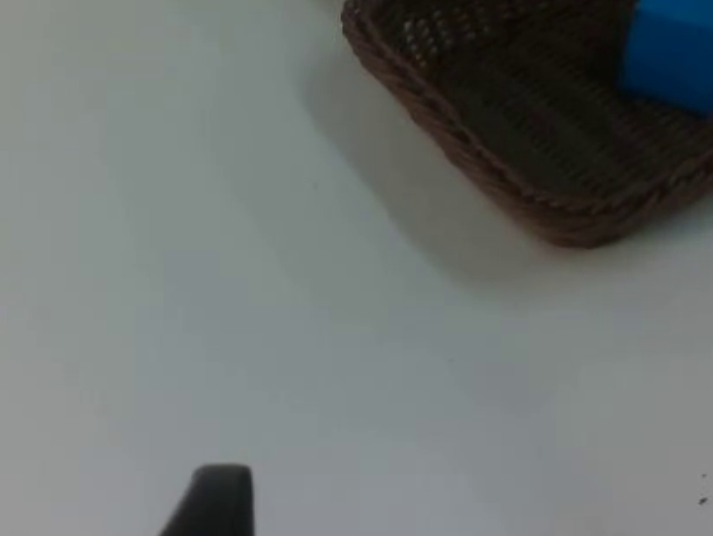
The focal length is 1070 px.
In terms of depth, which comes first from the camera: pixel (415, 48) or pixel (534, 334)?
(A) pixel (415, 48) (B) pixel (534, 334)

B

Need to know the nearer one: pixel (229, 7) or pixel (582, 294).
(A) pixel (229, 7) (B) pixel (582, 294)

B

What is the distance between the camera and pixel (557, 466)?
(A) 0.446 m (B) 0.253 m

A

How far is pixel (604, 206) from where the picture was taken?
(A) 0.447 m (B) 0.233 m

A

If I'm looking through this camera, how far away is pixel (687, 347)?
(A) 0.928 m (B) 0.481 m (C) 0.249 m (D) 1.792 m

B

